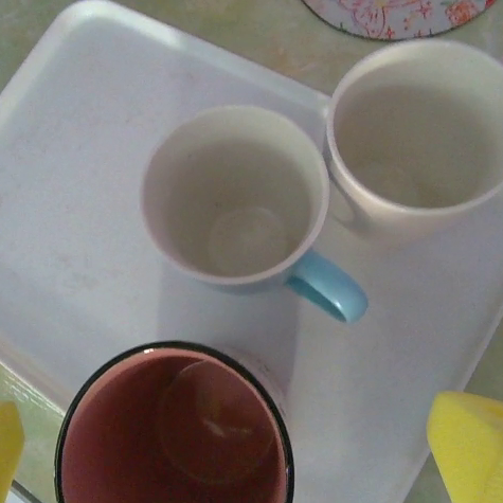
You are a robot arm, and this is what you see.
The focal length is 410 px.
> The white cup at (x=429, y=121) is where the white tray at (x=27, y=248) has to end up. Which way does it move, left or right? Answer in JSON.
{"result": "right"}
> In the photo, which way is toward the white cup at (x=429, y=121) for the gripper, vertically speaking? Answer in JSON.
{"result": "up"}
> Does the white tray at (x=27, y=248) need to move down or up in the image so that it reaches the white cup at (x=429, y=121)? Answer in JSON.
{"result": "up"}
